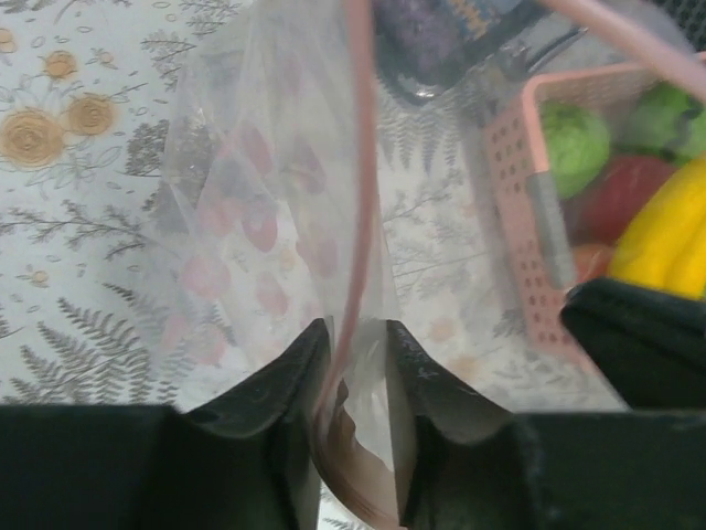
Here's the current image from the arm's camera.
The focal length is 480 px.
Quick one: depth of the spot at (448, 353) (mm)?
About 379 millimetres
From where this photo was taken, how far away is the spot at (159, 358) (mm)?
About 330 millimetres
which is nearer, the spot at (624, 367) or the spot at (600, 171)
The spot at (624, 367)
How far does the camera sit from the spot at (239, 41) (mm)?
About 360 millimetres
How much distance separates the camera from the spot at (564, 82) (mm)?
About 328 millimetres
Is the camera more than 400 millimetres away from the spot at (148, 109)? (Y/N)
N
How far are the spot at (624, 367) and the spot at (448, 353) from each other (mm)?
About 286 millimetres
